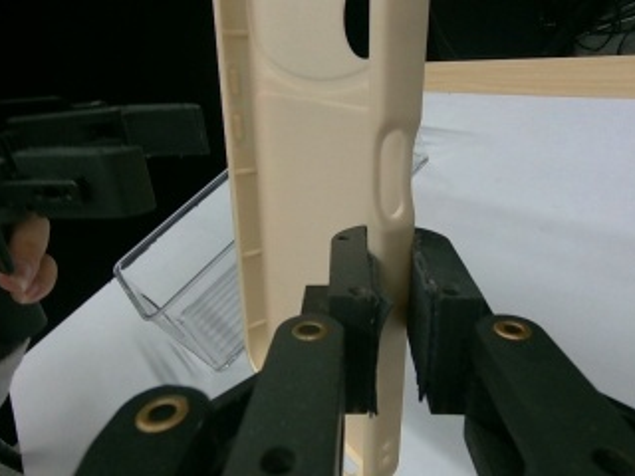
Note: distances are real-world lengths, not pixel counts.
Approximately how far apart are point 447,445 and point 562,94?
1.105 feet

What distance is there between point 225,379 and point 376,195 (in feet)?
0.874

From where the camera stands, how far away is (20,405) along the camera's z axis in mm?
408

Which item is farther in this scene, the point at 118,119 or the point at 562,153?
the point at 562,153

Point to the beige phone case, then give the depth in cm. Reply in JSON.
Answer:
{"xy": [328, 199], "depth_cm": 11.0}

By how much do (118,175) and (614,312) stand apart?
234 mm

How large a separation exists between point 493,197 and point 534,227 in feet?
0.147

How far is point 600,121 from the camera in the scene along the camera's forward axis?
307 mm

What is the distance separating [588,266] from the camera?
23.4 cm

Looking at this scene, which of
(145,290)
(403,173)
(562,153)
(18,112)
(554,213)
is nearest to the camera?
(403,173)

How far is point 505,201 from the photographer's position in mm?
298

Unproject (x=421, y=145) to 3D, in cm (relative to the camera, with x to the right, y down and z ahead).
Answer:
(9.7, -8.6, 39.3)

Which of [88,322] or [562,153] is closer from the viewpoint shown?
[562,153]

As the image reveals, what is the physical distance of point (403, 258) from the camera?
0.081 metres

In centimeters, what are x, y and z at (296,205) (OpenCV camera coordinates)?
(-0.6, -1.0, 12.7)

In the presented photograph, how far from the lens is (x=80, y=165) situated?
0.478 ft

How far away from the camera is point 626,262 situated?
0.735 feet

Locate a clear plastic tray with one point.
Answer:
[189,298]

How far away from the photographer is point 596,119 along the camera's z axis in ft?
1.021
